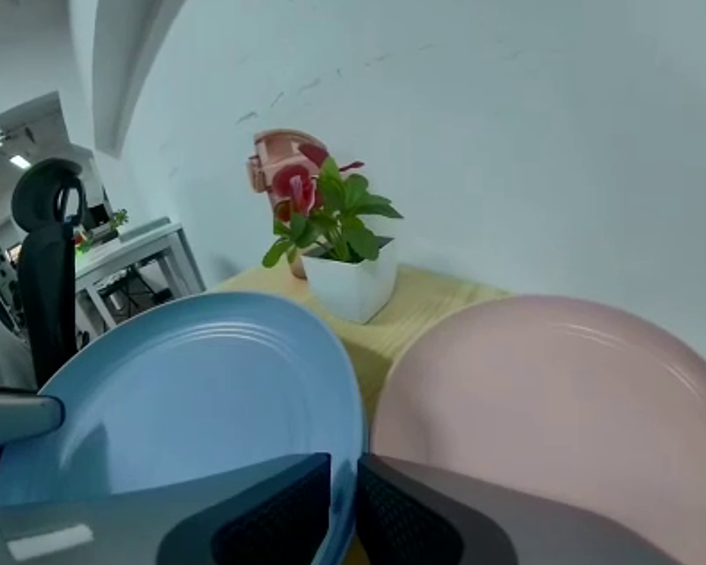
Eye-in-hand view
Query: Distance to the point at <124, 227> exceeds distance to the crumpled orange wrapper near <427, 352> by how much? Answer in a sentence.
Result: I don't see the crumpled orange wrapper anywhere in the frame.
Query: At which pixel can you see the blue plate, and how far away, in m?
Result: <199, 397>, 0.153 meters
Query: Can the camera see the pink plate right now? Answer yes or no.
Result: yes
